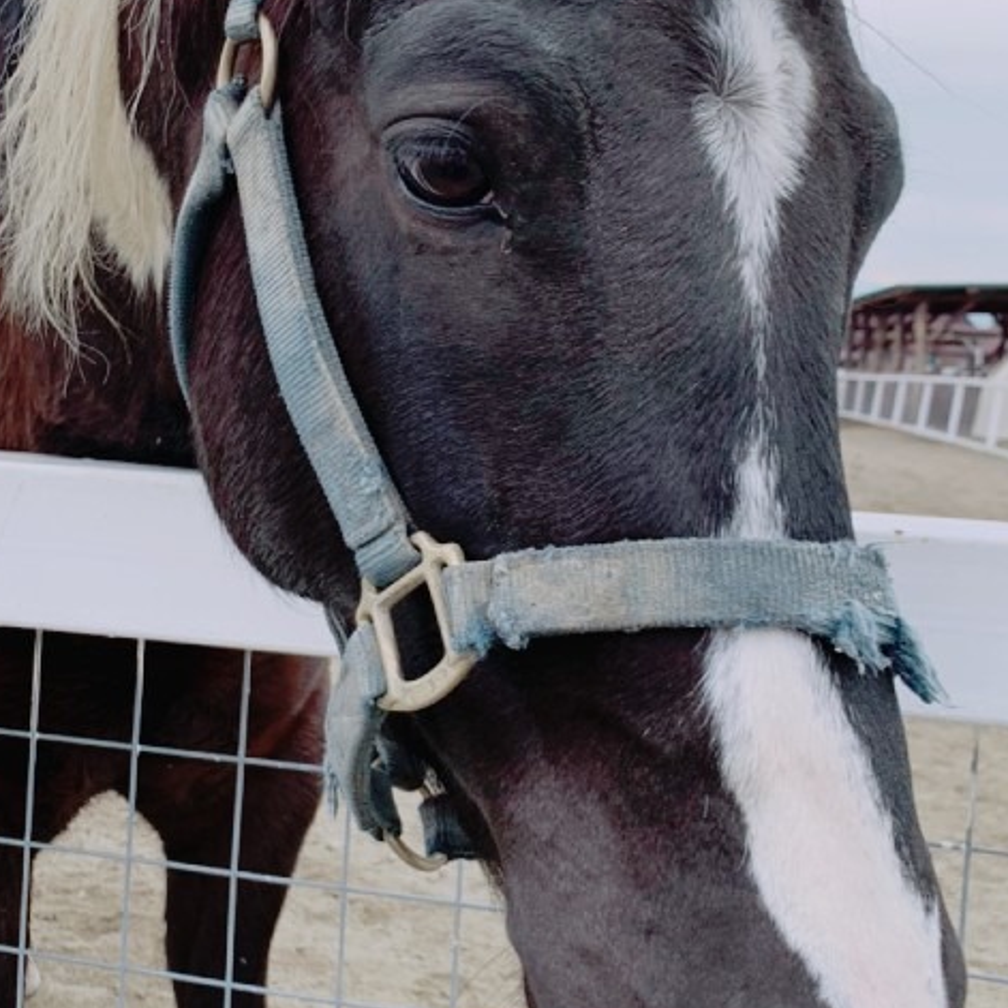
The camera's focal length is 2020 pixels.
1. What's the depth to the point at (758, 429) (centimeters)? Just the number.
68.6
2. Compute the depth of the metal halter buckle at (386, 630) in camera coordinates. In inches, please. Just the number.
29.3
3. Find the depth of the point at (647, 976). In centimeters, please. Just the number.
66.1
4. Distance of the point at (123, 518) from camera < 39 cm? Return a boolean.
false
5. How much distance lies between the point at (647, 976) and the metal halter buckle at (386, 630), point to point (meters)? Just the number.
0.158
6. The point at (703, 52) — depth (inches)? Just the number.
28.3
